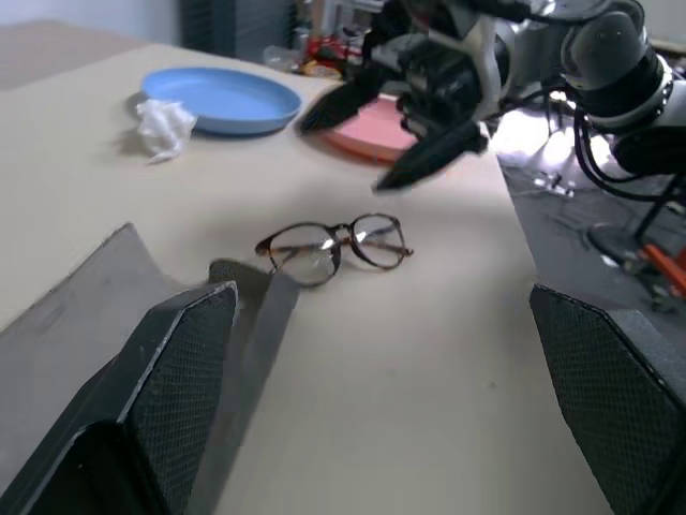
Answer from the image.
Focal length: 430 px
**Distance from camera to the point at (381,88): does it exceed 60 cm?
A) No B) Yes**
A)

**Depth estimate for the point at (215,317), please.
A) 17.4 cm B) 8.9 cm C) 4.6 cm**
B)

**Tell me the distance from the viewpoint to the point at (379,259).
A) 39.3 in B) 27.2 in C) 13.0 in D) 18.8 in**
C)

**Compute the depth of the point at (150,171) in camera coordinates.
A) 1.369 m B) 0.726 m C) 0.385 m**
C)

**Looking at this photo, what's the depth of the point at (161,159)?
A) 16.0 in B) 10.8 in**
A)

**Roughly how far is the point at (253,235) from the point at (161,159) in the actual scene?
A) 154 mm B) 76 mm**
A)

